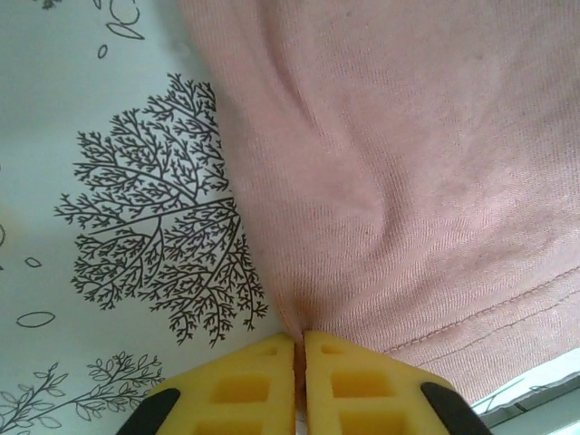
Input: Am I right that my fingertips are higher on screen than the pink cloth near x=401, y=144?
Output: No.
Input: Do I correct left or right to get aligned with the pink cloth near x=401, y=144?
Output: Right.
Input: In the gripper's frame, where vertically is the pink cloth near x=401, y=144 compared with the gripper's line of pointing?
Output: Up 5.0 centimetres.
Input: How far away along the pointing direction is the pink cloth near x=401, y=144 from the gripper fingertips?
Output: Approximately 1.9 centimetres.
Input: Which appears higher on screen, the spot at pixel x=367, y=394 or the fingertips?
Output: The fingertips.
